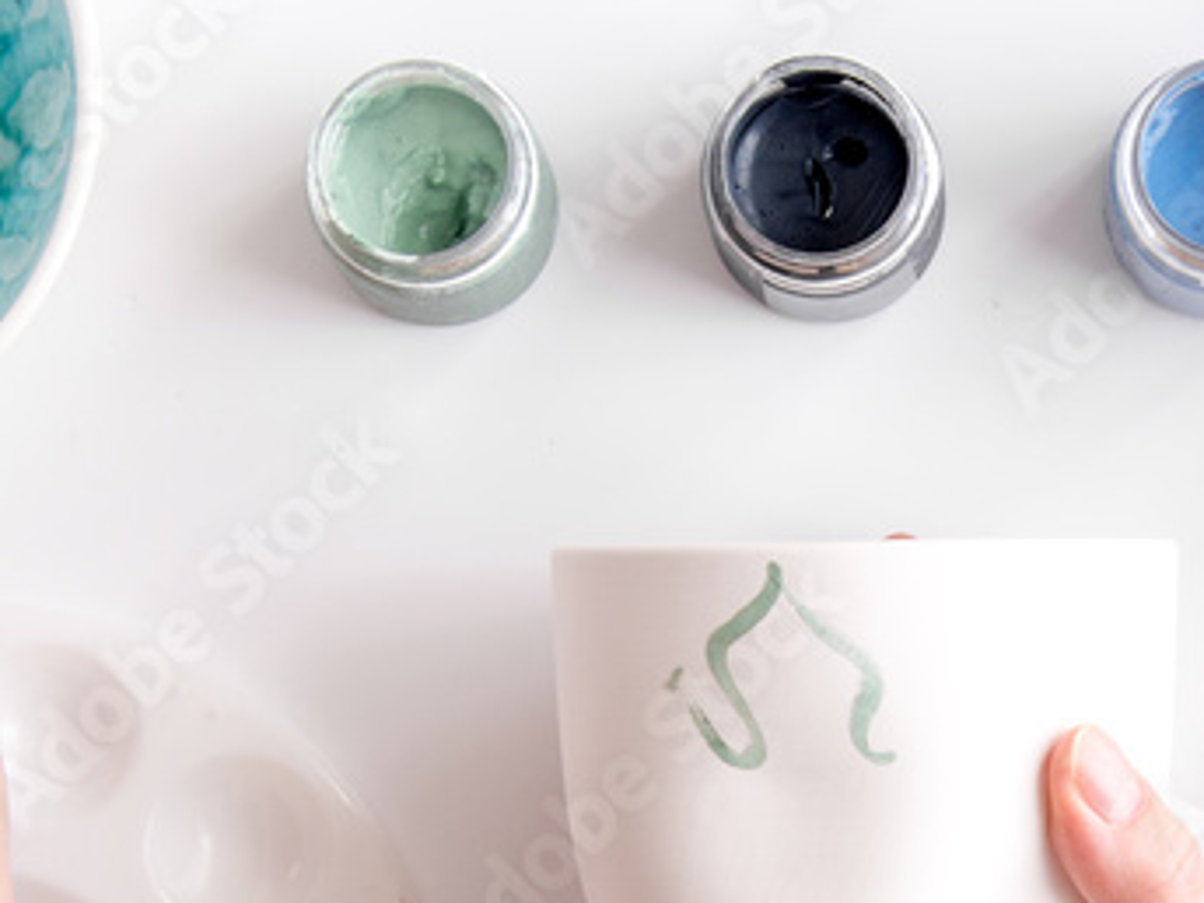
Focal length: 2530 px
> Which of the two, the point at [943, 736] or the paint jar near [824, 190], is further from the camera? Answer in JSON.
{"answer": "paint jar near [824, 190]"}
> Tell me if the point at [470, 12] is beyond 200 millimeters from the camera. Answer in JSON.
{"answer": true}
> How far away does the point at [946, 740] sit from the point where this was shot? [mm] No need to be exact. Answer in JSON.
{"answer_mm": 364}
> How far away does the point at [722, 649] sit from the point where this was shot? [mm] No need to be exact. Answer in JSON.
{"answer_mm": 359}
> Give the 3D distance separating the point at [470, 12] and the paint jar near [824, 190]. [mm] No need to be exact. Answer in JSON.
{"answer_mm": 77}
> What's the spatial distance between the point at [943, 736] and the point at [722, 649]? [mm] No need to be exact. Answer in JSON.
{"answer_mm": 34}
